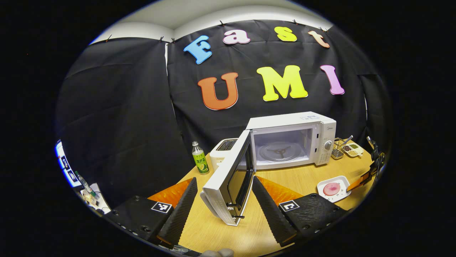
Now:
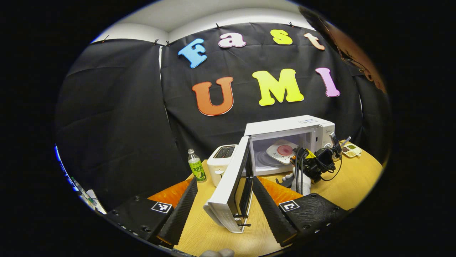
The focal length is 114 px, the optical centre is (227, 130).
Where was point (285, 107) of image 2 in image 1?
[289, 103]
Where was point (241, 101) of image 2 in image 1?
[245, 96]
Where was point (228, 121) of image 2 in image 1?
[232, 115]
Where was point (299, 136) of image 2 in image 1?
[300, 131]
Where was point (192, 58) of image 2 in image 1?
[198, 54]
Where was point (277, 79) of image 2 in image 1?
[281, 75]
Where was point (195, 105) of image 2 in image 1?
[201, 100]
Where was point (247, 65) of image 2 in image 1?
[251, 61]
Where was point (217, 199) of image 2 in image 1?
[211, 185]
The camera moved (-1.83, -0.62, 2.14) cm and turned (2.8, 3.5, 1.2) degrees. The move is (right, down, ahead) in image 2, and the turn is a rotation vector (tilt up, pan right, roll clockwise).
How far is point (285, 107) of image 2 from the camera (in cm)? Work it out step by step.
Same point in image 1: (289, 103)
Lens distortion: too large to triangulate
Estimated depth: about 71.0 cm
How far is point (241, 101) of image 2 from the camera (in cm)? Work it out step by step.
Same point in image 1: (245, 96)
Lens distortion: too large to triangulate
Estimated depth: about 74.8 cm
